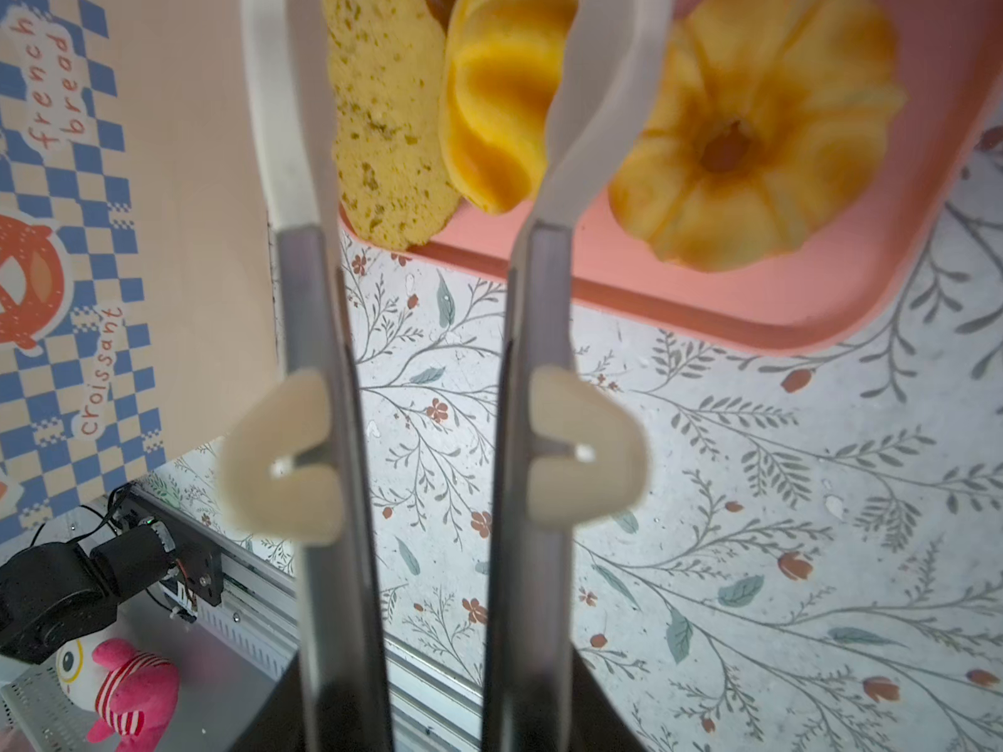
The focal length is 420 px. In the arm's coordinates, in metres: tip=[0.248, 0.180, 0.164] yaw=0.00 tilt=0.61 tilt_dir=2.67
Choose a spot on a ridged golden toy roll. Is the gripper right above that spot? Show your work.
Ridged golden toy roll: at (491, 98)
Spot straight below the gripper: (585, 414)
Error right in the image ≈ -0.024 m
Error up in the image ≈ 0.124 m
Image right, in the arm's axes = (cos(yaw), sin(yaw)) = (cos(0.00), sin(0.00)) = (1.000, 0.000)
Image up, in the arm's axes = (-sin(yaw), cos(yaw)) = (0.000, 1.000)
Move = error right × image right + error up × image up = -0.024 × (1.000, 0.000) + 0.124 × (0.000, 1.000) = (-0.024, 0.124) m
New position = tip + move = (0.248, 0.180) + (-0.024, 0.124) = (0.224, 0.304) m
Distance to move = √((-0.024)² + 0.124²) = 0.126 m
Lined up (within 0.02 m)? 0.126 ≥ 0.02, so no
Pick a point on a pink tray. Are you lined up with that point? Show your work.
Pink tray: at (687, 306)
Spot straight below the gripper: (585, 414)
Error right in the image ≈ 0.041 m
Error up in the image ≈ 0.055 m
Image right, in the arm's axes = (cos(yaw), sin(yaw)) = (cos(0.00), sin(0.00)) = (1.000, 0.000)
Image up, in the arm's axes = (-sin(yaw), cos(yaw)) = (0.000, 1.000)
Move = error right × image right + error up × image up = 0.041 × (1.000, 0.000) + 0.055 × (0.000, 1.000) = (0.041, 0.055) m
New position = tip + move = (0.248, 0.180) + (0.041, 0.055) = (0.289, 0.235) m
Distance to move = √(0.041² + 0.055²) = 0.069 m
Lined up (within 0.02 m)? 0.069 ≥ 0.02, so no
